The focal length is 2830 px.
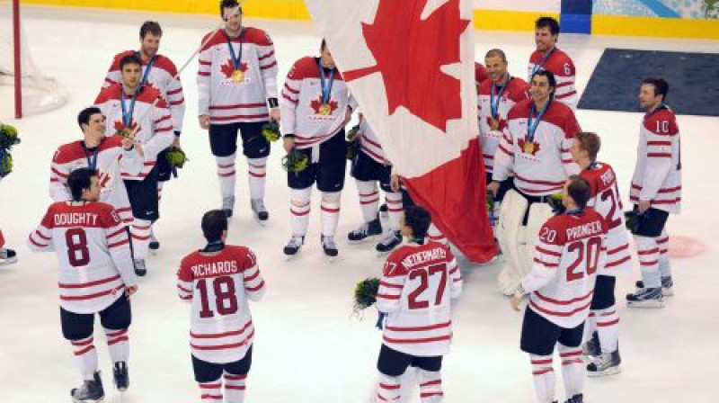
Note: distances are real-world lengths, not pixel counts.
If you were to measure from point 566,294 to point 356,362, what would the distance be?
2145 mm

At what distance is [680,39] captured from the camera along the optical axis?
3061 cm

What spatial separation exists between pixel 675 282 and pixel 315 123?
8.53ft

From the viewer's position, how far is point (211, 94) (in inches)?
781

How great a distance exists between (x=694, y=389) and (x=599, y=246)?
1588 millimetres

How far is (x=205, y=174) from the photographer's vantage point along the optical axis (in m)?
22.6

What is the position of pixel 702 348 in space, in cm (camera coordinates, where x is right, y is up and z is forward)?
(200, -86, 1650)

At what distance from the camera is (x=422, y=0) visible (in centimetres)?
1636

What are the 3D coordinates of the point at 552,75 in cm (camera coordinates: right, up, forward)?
(115, 75, 1686)

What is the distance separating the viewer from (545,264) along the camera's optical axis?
14.0m

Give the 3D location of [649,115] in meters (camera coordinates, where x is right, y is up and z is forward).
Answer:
(1.74, 0.51, 16.94)

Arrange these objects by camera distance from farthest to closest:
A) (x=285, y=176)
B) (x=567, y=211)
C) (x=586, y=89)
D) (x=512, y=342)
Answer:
1. (x=586, y=89)
2. (x=285, y=176)
3. (x=512, y=342)
4. (x=567, y=211)

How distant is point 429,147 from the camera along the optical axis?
16.9m

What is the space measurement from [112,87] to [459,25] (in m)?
2.52

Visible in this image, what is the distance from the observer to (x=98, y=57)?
95.7 feet

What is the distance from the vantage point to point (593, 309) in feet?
50.6

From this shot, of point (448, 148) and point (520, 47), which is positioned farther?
point (520, 47)

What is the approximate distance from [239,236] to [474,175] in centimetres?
271

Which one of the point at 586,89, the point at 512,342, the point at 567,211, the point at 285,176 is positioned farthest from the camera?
the point at 586,89

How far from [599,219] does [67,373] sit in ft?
10.9

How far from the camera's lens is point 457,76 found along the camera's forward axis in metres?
17.0

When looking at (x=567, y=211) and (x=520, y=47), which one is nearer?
(x=567, y=211)

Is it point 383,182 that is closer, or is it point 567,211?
point 567,211
